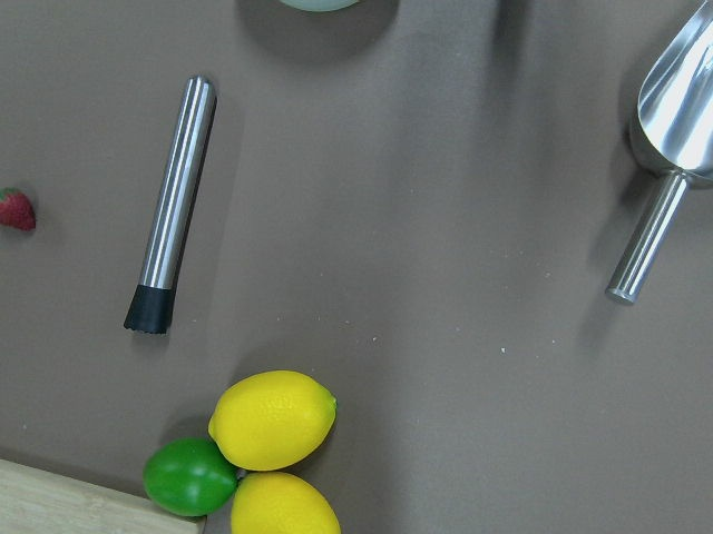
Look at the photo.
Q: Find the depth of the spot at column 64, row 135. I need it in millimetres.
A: Approximately 436 millimeters.
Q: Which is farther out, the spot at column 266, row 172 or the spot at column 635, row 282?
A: The spot at column 266, row 172 lies farther out.
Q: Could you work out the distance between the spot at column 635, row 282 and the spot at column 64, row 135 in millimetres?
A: I get 456 millimeters.
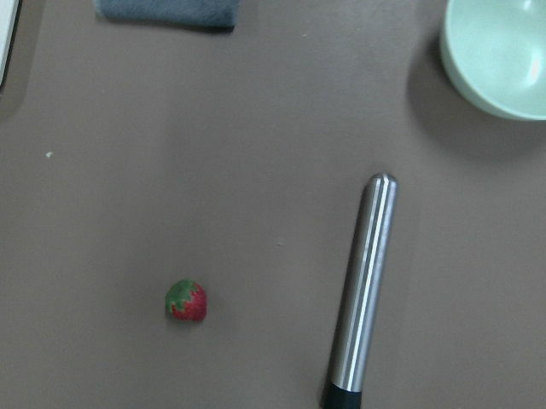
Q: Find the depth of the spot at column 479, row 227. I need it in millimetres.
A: Approximately 329 millimeters.
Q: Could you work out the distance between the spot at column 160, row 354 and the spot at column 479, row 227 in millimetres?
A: I get 288 millimeters.
